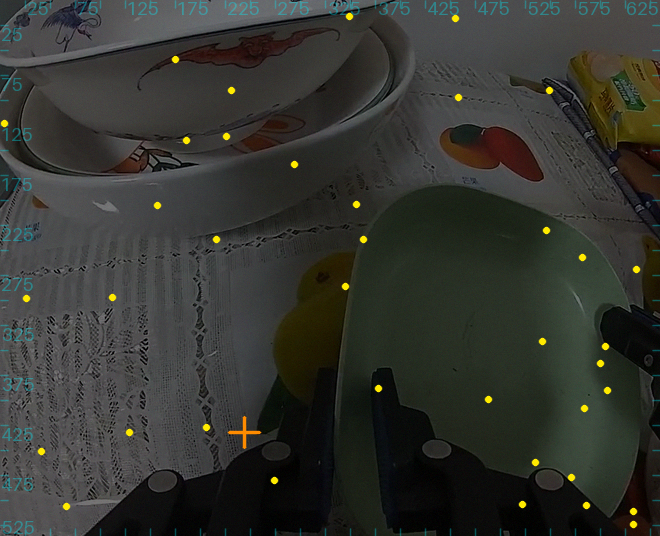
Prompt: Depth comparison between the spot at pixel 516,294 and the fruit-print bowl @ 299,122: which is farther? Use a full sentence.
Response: For the spot at pixel 516,294 versus the fruit-print bowl @ 299,122, the deeper object is the fruit-print bowl @ 299,122.

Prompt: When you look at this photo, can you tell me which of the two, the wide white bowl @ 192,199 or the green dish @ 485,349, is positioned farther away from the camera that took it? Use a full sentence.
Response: Checking the wide white bowl @ 192,199 against the green dish @ 485,349, the farther from the camera turns out to be the green dish.

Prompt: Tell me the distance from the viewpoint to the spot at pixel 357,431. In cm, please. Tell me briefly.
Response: The spot at pixel 357,431 is at a depth of 10.9cm.

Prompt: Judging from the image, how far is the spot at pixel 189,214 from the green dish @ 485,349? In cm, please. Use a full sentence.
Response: The estimated distance from the green dish @ 485,349 to the spot at pixel 189,214 is 12.6cm.

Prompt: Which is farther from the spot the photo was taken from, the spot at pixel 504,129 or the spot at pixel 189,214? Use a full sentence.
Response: In terms of distance to the camera, between the spot at pixel 504,129 and the spot at pixel 189,214 the larger belongs to the spot at pixel 504,129.

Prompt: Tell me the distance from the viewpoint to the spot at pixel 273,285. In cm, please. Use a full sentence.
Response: The z-distance from the camera to the spot at pixel 273,285 is 14.6cm.

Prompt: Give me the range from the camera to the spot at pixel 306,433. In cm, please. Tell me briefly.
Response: The camera depth at the spot at pixel 306,433 is 8.2cm.

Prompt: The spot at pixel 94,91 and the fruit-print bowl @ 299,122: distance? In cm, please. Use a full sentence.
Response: From the spot at pixel 94,91 to the fruit-print bowl @ 299,122 it is 11.3cm.

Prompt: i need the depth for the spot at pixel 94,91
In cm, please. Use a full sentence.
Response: The image puts the spot at pixel 94,91 at a depth of 8.4cm.

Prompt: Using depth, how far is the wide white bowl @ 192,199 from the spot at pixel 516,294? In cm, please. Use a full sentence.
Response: The distance from the wide white bowl @ 192,199 to the spot at pixel 516,294 is 14.1cm.

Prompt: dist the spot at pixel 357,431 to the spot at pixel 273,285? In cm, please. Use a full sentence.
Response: Taking depth into account, the spot at pixel 357,431 and the spot at pixel 273,285 are 6.6cm apart.

